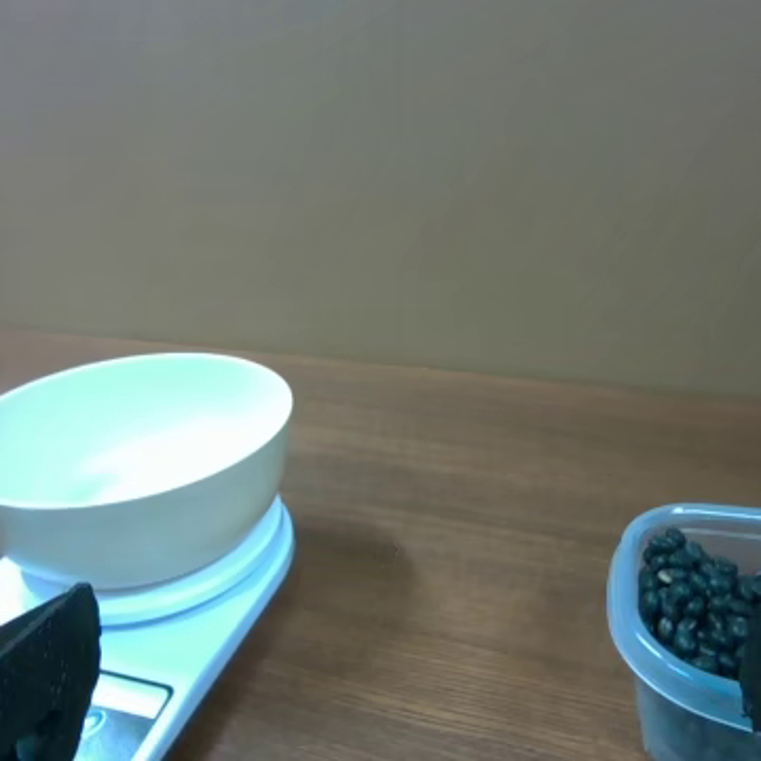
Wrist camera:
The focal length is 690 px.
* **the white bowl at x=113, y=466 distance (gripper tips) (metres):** 0.36
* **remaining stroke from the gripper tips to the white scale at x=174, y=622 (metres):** 0.17
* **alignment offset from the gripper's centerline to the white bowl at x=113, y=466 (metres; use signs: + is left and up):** (+0.19, -0.14)
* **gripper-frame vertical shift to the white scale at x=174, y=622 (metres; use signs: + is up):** -0.17
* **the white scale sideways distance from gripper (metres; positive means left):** +0.12
